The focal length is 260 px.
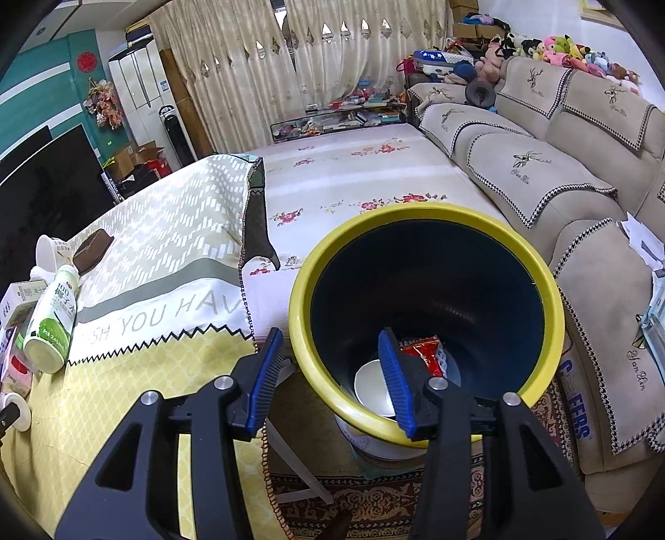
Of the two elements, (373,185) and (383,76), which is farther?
(383,76)

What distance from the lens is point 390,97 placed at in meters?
1.971

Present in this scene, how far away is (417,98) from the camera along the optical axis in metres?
1.640

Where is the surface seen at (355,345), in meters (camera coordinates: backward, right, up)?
(-0.320, 0.033, -0.095)

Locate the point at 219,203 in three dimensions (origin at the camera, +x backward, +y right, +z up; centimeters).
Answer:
(-24.8, -11.8, 7.3)

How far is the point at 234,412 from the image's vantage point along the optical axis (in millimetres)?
65

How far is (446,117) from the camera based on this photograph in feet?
4.058

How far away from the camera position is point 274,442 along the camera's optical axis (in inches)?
16.29

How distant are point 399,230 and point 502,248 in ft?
0.373

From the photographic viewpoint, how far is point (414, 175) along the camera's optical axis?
1.266 metres

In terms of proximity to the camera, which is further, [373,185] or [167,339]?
[373,185]

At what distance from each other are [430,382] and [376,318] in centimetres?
25.3

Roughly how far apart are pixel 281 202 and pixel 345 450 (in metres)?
1.166

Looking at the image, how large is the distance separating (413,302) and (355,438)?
223 mm

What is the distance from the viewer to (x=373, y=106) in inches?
76.84

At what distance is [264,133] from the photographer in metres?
2.410

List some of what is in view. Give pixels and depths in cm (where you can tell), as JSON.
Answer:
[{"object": "white dish", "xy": [372, 389], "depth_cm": 29.0}, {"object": "yellow-rimmed dark bin", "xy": [424, 316], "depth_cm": 33.9}, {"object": "sofa", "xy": [561, 175]}, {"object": "flowered bed cover", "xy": [353, 175], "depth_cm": 136.8}, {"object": "red wrapper", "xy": [428, 353]}]

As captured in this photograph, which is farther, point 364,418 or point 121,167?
point 121,167
